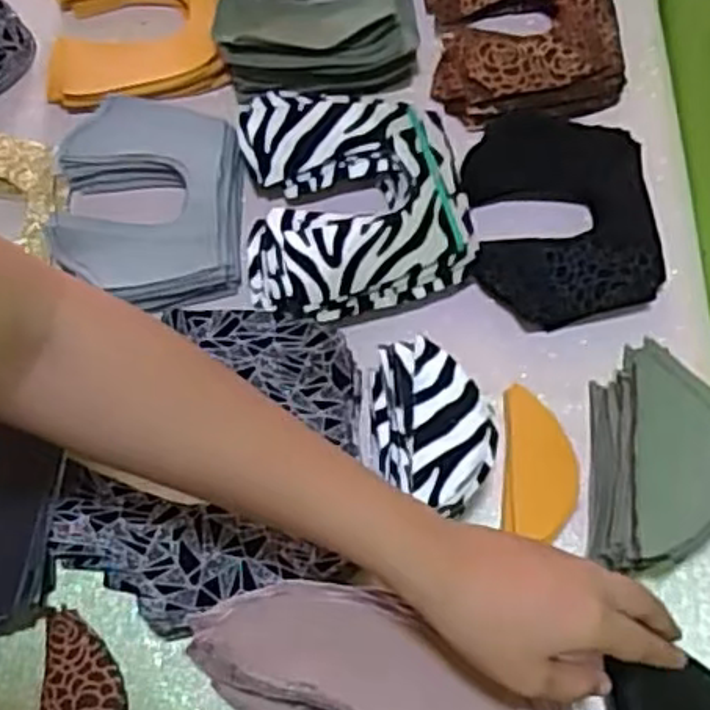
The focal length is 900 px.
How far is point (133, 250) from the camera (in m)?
0.61
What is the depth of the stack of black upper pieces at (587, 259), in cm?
63.5
